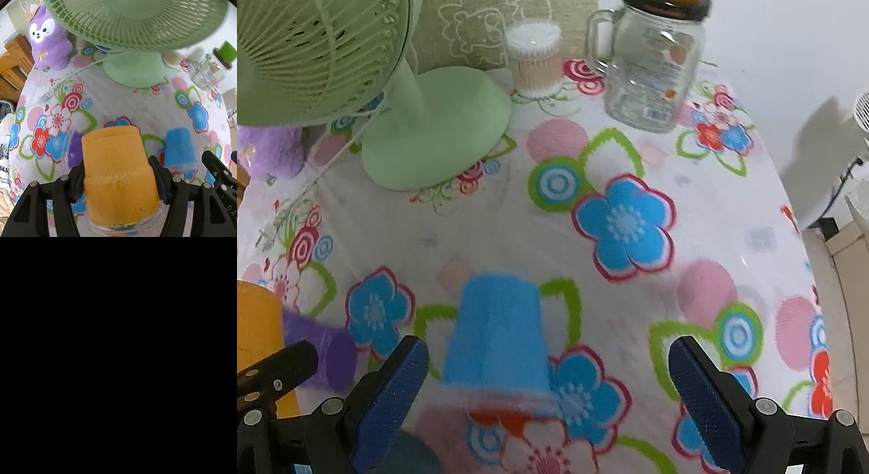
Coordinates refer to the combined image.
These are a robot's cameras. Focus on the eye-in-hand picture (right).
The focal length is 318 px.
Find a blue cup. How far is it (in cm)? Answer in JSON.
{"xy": [499, 338], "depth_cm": 16.7}
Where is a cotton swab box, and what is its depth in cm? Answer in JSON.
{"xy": [535, 55], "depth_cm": 25.9}
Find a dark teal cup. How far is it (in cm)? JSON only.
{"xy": [401, 472], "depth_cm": 15.0}
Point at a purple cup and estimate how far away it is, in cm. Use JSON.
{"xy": [323, 352], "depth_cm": 18.1}
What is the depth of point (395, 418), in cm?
8.2
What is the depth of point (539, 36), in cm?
25.3
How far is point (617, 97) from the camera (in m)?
0.27
